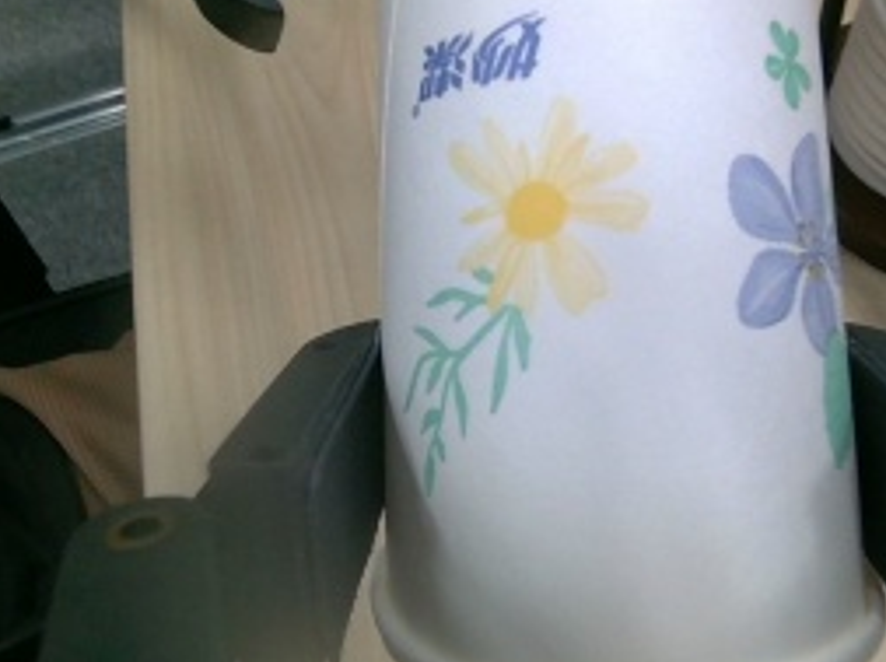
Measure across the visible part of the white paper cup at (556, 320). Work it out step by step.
True size ≈ 4.2 cm
Opposite edges: (383, 320), (838, 320)
Size in pixels = 838 - 383 = 455 px
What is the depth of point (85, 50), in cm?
128.1
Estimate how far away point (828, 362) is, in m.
0.068
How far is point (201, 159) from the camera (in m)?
0.251
